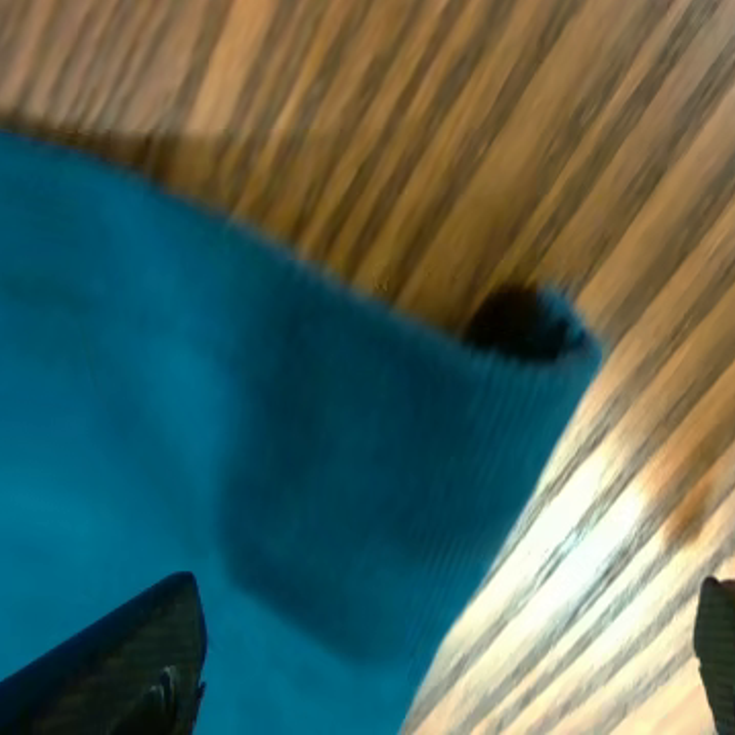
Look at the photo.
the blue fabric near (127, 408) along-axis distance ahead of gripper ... 10 millimetres
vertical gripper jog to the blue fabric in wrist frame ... up by 27 millimetres
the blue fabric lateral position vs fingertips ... left by 47 millimetres
